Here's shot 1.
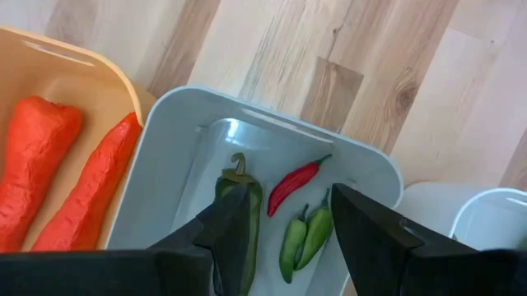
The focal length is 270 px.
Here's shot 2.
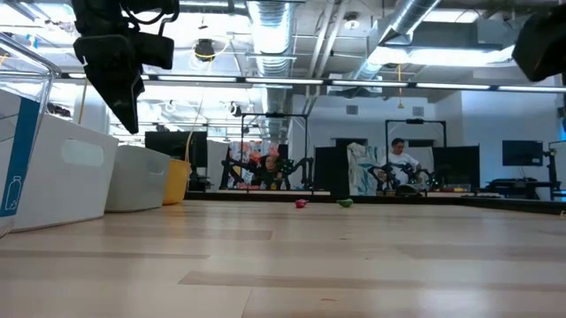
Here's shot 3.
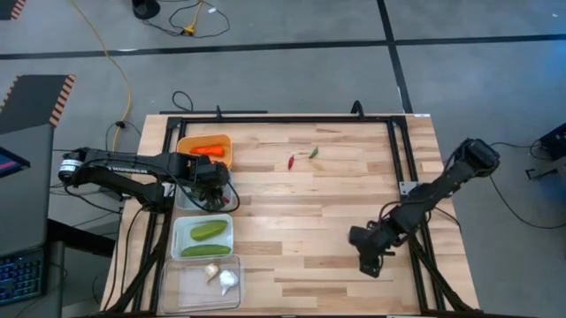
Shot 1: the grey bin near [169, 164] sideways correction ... 8 centimeters to the left
